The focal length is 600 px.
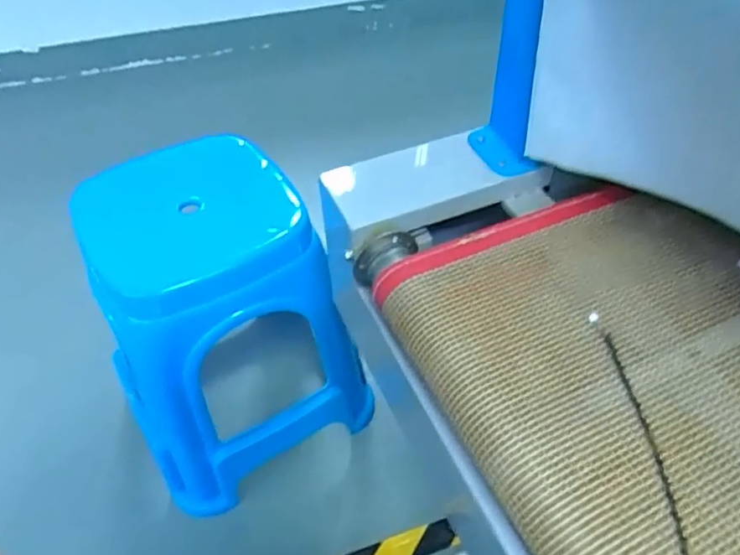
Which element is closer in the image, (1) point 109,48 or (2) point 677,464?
(2) point 677,464

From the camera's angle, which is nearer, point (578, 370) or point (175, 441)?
point (578, 370)

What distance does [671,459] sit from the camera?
0.396 m

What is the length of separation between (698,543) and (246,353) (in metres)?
0.852

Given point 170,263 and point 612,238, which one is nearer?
point 612,238

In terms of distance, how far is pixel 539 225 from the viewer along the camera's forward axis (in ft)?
1.782

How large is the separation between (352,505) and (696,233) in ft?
2.482

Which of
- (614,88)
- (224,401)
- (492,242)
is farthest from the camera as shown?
(224,401)

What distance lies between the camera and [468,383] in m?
0.447

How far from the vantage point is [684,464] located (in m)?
0.394

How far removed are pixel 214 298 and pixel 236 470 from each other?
1.075ft

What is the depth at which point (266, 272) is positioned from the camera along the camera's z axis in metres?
0.762

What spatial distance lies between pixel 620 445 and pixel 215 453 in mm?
642

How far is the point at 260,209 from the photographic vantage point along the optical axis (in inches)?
32.22

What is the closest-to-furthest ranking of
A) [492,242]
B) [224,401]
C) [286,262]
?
[492,242] < [286,262] < [224,401]

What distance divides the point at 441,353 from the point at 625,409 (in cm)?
13.9

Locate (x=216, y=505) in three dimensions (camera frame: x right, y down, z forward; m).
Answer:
(-0.236, 0.352, 0.949)

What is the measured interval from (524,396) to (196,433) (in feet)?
1.922

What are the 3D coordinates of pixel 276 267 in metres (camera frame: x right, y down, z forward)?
(-0.117, -0.012, 0.770)

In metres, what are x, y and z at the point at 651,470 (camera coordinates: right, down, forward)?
(0.187, 0.128, 0.391)

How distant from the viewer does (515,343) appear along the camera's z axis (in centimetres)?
45.4

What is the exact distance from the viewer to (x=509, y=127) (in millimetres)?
613

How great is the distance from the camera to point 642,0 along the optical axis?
51.8 cm
